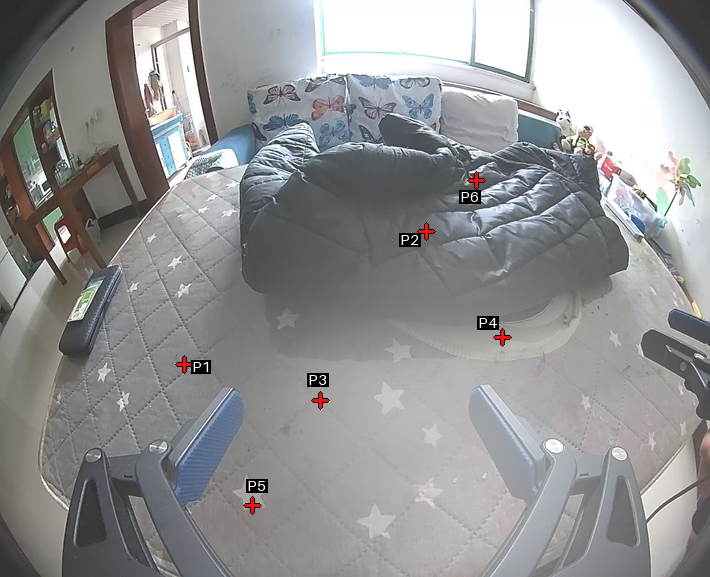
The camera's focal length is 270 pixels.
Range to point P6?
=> The scene depth at point P6 is 33.4 centimeters.
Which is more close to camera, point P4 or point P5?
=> Of the two, point P4 and point P5, the one nearest the camera is point P5.
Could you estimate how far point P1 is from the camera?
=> Relative to the camera, point P1 sits at a depth of 22.7 centimeters.
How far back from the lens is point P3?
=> The estimated depth of point P3 from the camera is 20.9 centimeters.
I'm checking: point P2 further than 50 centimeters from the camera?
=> no
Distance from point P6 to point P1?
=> The real-world distance between point P1 and point P6 is approximately 43.0 centimeters.
